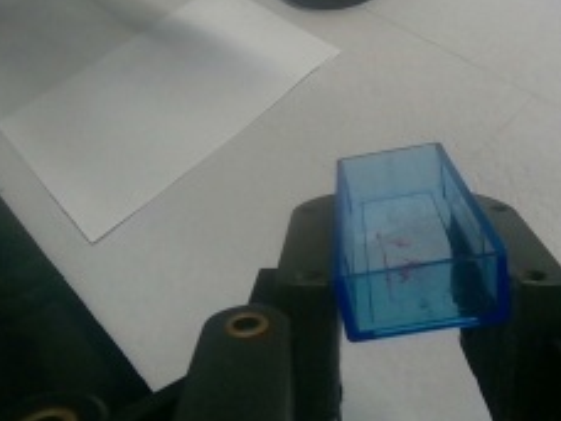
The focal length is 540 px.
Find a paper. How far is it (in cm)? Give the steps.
Pixel: (124, 126)
Edge pixels: (46, 184), (268, 12)
Apparent size = √((268 - 46)² + (184 - 12)²) = 281 px
Physical size ≈ 14.6 cm
Depth = focal length · physical size / apparent size = 540 · 14.6 / 281 = 28.1 cm
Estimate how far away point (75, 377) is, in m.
0.200
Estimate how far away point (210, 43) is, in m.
0.290
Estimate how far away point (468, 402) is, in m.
0.174
